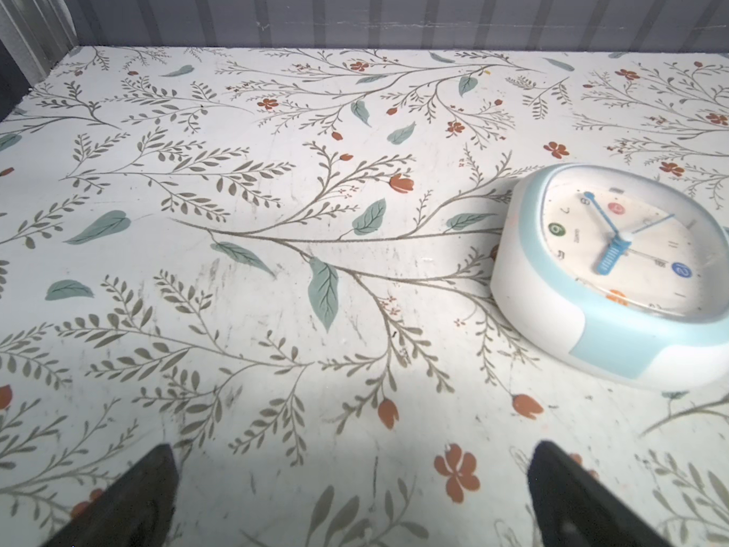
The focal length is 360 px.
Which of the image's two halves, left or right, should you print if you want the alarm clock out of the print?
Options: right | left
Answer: left
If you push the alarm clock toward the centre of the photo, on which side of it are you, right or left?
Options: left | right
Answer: right
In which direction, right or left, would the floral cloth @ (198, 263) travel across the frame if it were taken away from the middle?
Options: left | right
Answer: left
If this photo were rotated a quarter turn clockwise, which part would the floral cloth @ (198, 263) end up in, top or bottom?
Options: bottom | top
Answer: top
